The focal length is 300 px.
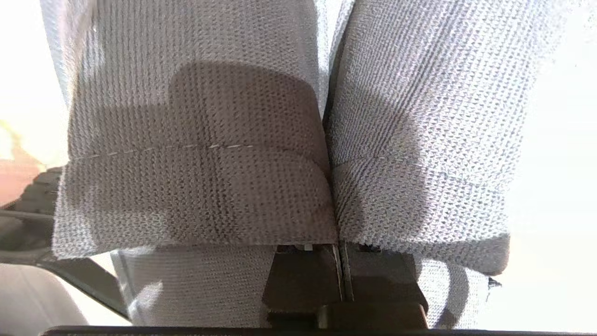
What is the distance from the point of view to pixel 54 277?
0.244 metres

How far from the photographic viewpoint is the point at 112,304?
0.868 feet

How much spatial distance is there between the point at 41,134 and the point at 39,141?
0.013m

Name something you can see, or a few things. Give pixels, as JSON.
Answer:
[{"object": "slippers", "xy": [298, 154]}]

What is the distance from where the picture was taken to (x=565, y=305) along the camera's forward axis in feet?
1.758

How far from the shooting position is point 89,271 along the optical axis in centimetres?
26.6

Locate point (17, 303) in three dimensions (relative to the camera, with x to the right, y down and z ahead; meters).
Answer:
(-0.242, 0.117, 0.255)

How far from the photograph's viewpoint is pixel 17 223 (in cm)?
28.6

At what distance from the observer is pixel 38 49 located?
1.378 feet

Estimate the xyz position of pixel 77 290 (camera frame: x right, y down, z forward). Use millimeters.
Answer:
(-187, 104, 249)

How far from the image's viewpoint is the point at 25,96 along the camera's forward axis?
44.1cm

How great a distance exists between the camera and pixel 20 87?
437 mm
